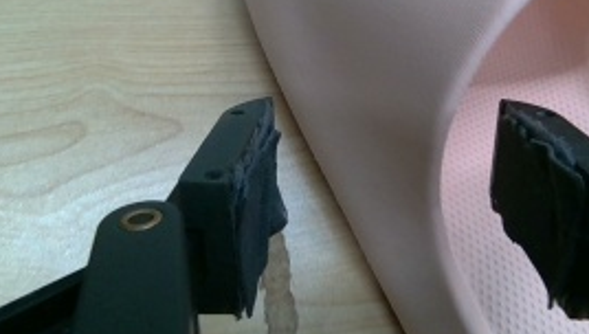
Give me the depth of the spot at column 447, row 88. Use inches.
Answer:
3.3 inches
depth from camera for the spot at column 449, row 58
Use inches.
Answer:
3.3 inches
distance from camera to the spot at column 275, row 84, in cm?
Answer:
15.1 centimeters
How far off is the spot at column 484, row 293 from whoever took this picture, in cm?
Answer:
12.8 centimeters
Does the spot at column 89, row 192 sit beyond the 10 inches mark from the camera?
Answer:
No
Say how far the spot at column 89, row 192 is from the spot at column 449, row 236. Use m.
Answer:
0.098 meters
